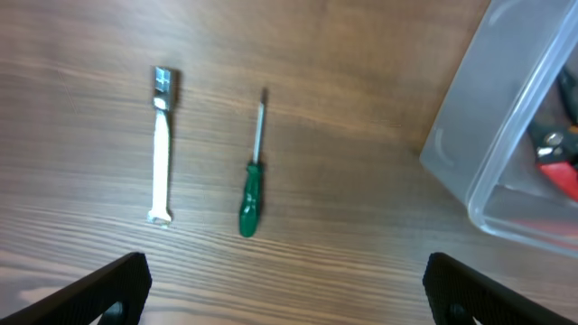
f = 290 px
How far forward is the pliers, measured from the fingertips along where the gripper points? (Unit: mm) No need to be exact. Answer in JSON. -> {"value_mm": 170}
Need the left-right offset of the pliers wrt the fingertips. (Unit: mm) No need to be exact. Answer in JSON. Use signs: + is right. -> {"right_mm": 235}
